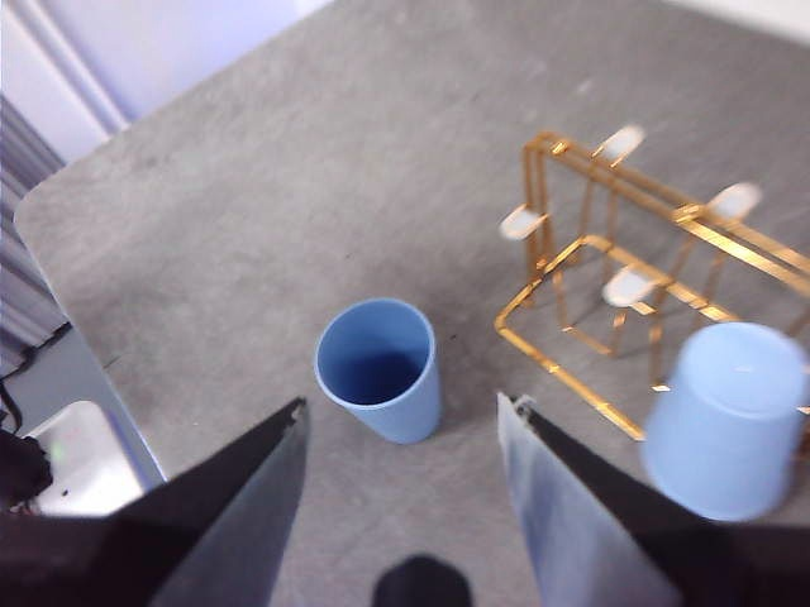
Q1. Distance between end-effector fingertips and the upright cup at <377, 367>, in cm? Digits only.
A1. 33.2

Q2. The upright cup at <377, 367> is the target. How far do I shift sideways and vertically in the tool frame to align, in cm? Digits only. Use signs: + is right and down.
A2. (-3.0, 14.1)

